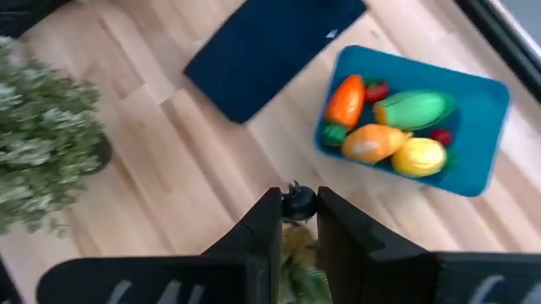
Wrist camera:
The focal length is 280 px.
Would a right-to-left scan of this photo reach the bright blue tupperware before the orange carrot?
Yes
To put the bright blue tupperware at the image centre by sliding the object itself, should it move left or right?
Left
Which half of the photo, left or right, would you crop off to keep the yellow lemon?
Left
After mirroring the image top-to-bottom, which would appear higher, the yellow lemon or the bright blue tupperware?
The yellow lemon
